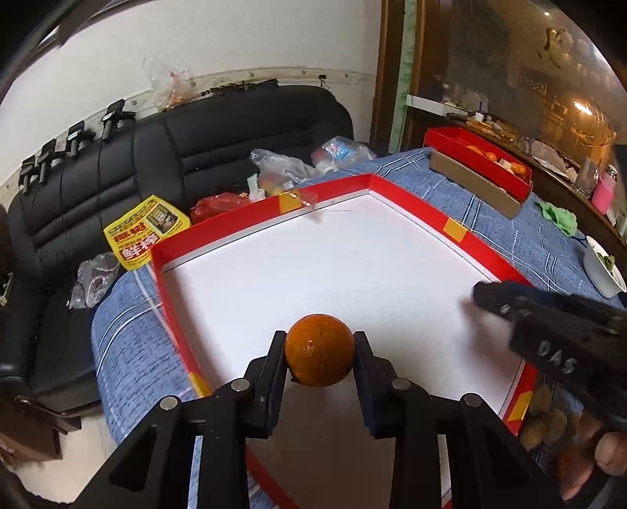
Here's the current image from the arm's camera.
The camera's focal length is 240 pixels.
As seen in the photo, which lies farther from the camera: the surface at (232, 118) or the surface at (314, 463)? Answer in a sentence.
The surface at (232, 118) is the farther one.

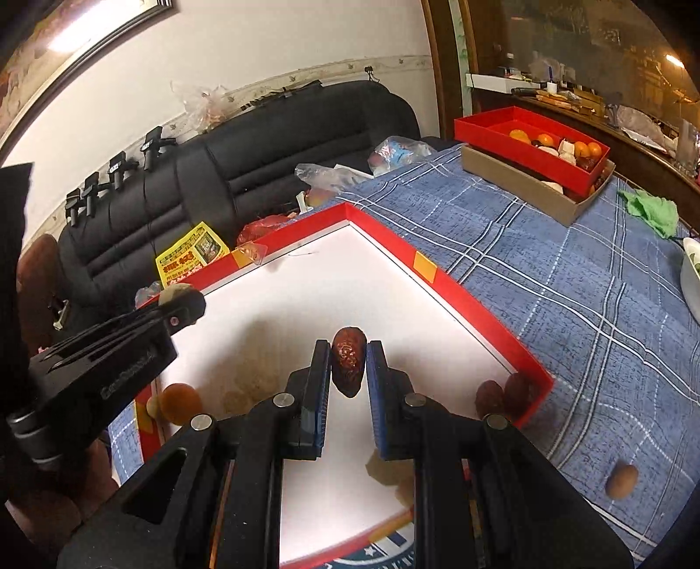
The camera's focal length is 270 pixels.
As seen in the photo, which lies farther from the camera: the surface at (430, 142) or the surface at (330, 185)? Answer in a sentence.
The surface at (430, 142) is the farther one.

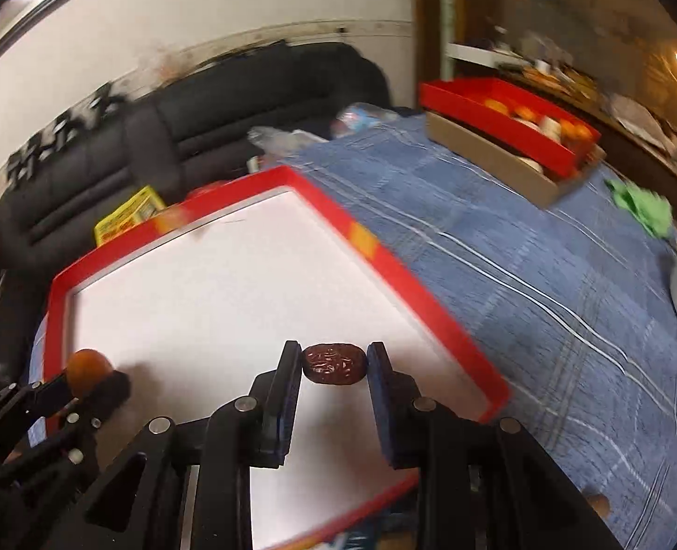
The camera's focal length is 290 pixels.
As seen in the photo, which lies farther from the camera: the surface at (348, 225) or the surface at (212, 380)? Answer in a sentence.
The surface at (348, 225) is the farther one.

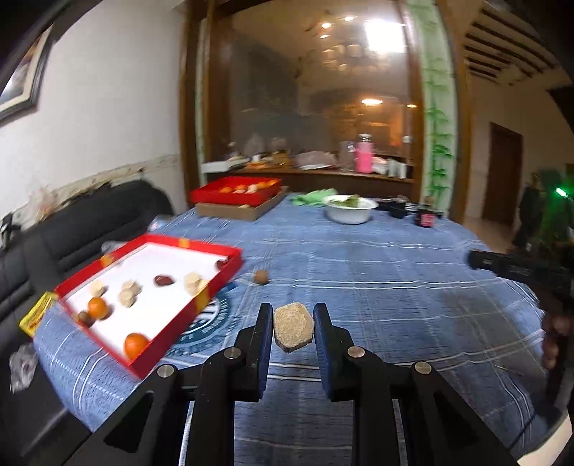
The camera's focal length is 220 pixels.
As seen in the photo, which lies farther from the camera: the surface at (358, 160) or the surface at (103, 271)? Answer in a sentence.
The surface at (358, 160) is the farther one.

